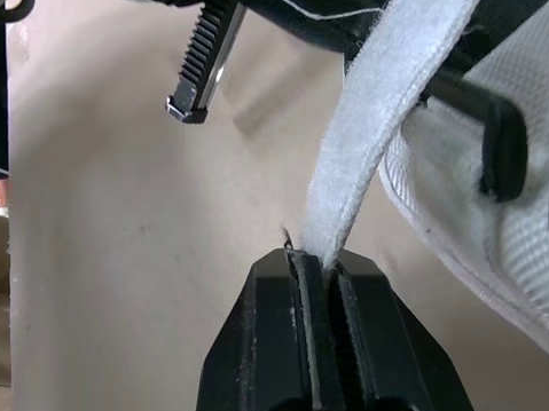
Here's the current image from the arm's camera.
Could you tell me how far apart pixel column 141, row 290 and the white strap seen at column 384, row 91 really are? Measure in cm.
Approx. 12.6 cm
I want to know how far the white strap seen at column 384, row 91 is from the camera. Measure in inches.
Approx. 2.7 in
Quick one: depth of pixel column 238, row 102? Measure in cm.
Approx. 18.0 cm
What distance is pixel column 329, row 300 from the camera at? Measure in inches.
Approx. 2.9 in
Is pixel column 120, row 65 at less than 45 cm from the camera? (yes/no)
Yes
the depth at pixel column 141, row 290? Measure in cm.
Approx. 16.5 cm
